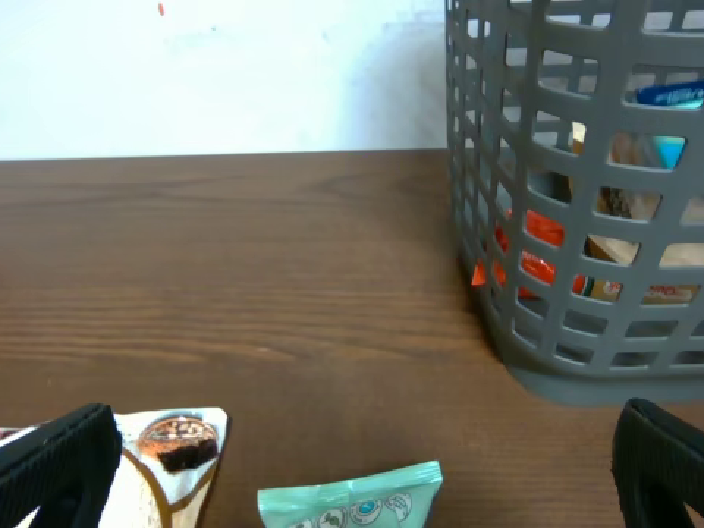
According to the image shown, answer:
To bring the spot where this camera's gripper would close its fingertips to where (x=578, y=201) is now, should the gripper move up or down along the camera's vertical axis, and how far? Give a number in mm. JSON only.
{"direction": "up", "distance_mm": 59}

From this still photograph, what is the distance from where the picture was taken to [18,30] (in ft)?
1.694

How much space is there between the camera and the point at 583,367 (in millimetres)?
252

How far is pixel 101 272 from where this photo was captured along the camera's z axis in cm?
39.8

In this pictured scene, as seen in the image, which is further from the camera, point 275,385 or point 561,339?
point 275,385

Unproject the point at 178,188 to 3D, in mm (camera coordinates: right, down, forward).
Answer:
(-194, -84, 526)

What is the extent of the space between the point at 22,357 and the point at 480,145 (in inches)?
12.99

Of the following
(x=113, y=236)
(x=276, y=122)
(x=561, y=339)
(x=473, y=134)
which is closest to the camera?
(x=561, y=339)

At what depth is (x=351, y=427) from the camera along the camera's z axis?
273mm

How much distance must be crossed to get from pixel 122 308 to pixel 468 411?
0.263 metres

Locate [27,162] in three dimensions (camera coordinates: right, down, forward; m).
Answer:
(-0.416, -0.131, 0.596)

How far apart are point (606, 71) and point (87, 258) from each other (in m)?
0.414

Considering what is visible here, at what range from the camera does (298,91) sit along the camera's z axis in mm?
559

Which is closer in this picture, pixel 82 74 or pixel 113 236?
pixel 113 236

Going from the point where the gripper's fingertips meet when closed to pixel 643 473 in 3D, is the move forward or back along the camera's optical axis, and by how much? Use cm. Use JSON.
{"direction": "back", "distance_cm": 3.0}

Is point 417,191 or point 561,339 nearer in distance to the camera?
point 561,339

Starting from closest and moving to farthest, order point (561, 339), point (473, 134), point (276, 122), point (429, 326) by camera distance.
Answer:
point (561, 339), point (473, 134), point (429, 326), point (276, 122)

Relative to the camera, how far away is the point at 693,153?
16.6 cm

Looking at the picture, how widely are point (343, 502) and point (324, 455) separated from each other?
0.174 feet

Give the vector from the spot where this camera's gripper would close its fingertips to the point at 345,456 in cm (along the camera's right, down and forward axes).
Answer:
(-0.1, 7.1, 16.3)

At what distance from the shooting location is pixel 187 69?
54.3cm

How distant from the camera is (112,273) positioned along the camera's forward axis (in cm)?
39.6

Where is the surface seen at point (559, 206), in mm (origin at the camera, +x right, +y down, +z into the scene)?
(87, -24, 201)

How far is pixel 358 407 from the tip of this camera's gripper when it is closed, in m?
0.197

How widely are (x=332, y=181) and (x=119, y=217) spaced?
225 millimetres

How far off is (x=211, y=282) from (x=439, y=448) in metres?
0.221

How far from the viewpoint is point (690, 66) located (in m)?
0.148
